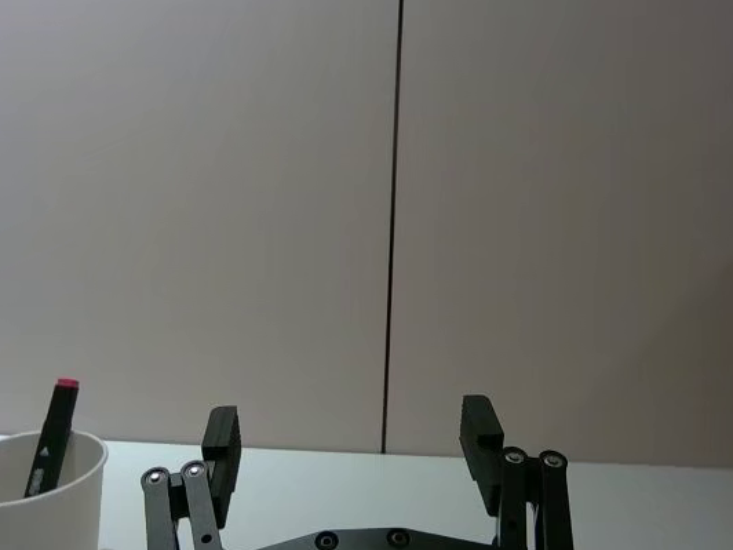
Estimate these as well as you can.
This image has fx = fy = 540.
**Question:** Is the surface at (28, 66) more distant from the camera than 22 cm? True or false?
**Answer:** True.

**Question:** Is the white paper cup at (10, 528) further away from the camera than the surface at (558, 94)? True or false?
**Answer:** False.

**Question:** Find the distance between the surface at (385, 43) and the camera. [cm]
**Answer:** 50.2 cm.

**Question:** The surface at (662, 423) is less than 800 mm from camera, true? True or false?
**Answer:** True.

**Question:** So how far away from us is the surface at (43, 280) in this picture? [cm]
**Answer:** 53.8 cm.

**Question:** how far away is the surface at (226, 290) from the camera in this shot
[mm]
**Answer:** 542 mm.

